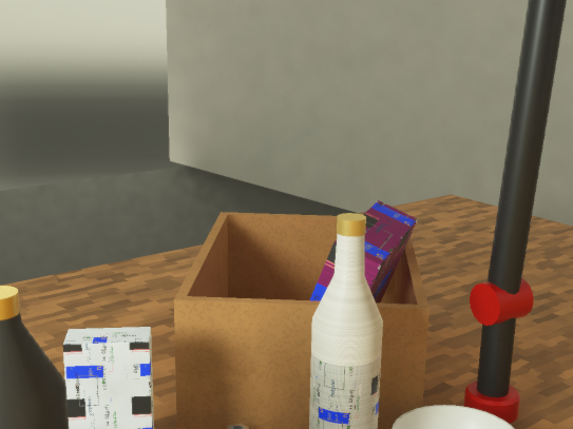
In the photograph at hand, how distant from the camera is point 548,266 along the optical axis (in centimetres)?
168.5

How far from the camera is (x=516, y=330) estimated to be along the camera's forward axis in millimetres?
1364

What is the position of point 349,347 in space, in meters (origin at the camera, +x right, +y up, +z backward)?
(0.065, -0.138, -0.876)

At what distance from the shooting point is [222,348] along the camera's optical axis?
101.7cm

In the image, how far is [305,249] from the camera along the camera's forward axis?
1.384 metres

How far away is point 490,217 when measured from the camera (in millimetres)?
2035

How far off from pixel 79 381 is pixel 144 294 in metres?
0.619

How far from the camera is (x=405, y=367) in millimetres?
1009

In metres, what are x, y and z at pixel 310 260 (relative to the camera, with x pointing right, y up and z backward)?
(0.040, -0.076, -1.389)

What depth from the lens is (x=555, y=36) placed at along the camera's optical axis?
929mm

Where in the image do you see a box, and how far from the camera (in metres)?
[112, 398], 0.890 metres

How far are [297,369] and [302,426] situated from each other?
0.252 feet

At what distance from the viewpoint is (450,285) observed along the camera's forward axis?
156.8 cm
